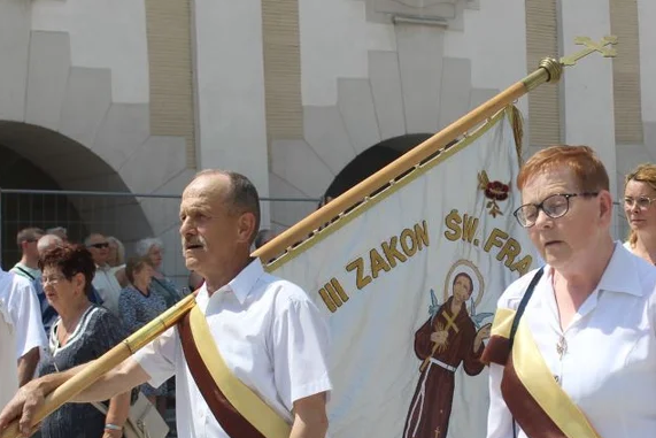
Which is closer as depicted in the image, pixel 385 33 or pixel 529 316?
pixel 529 316

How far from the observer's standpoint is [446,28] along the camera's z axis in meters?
17.2

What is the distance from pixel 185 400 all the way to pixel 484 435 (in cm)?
131

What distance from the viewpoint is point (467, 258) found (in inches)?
214

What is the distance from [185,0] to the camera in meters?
15.6

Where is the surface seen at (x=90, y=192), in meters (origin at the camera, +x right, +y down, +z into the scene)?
(-2.17, -0.24, 14.22)

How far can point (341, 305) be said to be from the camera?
502 centimetres

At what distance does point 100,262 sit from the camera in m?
12.6

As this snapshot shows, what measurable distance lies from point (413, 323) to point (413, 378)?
19 centimetres

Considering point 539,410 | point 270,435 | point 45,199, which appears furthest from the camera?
point 45,199

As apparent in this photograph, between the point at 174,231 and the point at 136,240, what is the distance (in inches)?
14.8

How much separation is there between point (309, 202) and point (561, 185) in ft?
40.3

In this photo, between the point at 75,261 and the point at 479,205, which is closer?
the point at 479,205

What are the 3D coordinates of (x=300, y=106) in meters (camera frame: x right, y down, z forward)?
(-0.29, -1.18, 16.20)

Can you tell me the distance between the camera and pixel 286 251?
4.87 m

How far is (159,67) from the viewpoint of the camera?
50.5ft

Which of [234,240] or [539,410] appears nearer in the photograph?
[539,410]

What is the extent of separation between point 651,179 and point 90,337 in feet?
8.39

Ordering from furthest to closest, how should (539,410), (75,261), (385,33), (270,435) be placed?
(385,33) → (75,261) → (270,435) → (539,410)

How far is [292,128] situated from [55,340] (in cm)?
913

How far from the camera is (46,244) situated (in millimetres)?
6888

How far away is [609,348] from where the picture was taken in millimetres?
3526

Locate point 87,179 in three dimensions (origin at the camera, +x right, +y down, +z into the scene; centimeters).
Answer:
(-242, -39, 1568)
